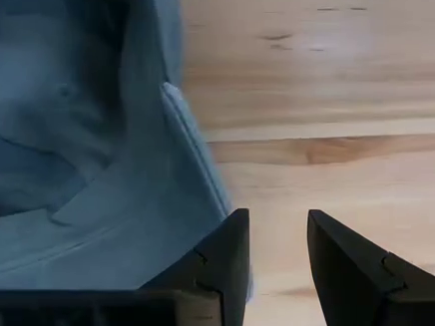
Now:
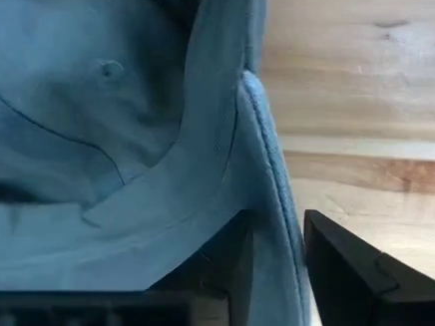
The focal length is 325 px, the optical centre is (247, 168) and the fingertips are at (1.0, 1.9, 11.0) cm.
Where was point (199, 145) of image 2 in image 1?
[140, 143]
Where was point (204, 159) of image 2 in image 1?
[145, 154]
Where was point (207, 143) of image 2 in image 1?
[146, 141]
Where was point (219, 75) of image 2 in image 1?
[147, 88]
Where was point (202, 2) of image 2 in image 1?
[126, 33]
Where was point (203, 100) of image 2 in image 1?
[138, 107]
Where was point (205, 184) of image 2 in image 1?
[150, 178]
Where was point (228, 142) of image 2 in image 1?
[164, 138]
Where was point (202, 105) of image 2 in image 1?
[138, 111]
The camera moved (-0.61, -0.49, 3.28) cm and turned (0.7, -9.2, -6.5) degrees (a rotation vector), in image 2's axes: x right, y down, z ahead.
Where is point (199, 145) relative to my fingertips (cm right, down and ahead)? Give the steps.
Match in image 1: (140, 143)
Lens distortion: small
Without the rotation = (140, 143) rotated by (-0.7, 9.2, 6.5) degrees = (198, 139)
Disparity in y = 139 - 145 = -6 px, too small to triangulate
Estimated depth ~ 12.0 cm
Right of the camera = (x - centre x) * depth / focal length = (199 - 247) * 12.0 / 325 = -1.8 cm
Down from the camera = (y - centre y) * depth / focal length = (145 - 168) * 12.0 / 325 = -0.8 cm
From the fingertips = (right, down, depth) - fingertips = (-1.8, -0.8, 12.0) - (1.0, 1.9, 11.0) = (-2.8, -2.7, 1.0) cm
Would closing now pinch that exact spot? no
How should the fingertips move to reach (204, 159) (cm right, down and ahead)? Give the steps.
Match in image 1: (145, 154)
Lens distortion: small
Without the rotation = (145, 154) rotated by (-0.7, 9.2, 6.5) degrees = (202, 150)
Disparity in y = 150 - 159 = -9 px, too small to triangulate
Estimated depth ~ 12.0 cm
Right of the camera = (x - centre x) * depth / focal length = (204 - 247) * 12.0 / 325 = -1.6 cm
Down from the camera = (y - centre y) * depth / focal length = (159 - 168) * 12.0 / 325 = -0.3 cm
From the fingertips = (right, down, depth) - fingertips = (-1.6, -0.3, 12.0) - (1.0, 1.9, 11.0) = (-2.6, -2.2, 1.0) cm
Would closing now pinch that exact spot? no
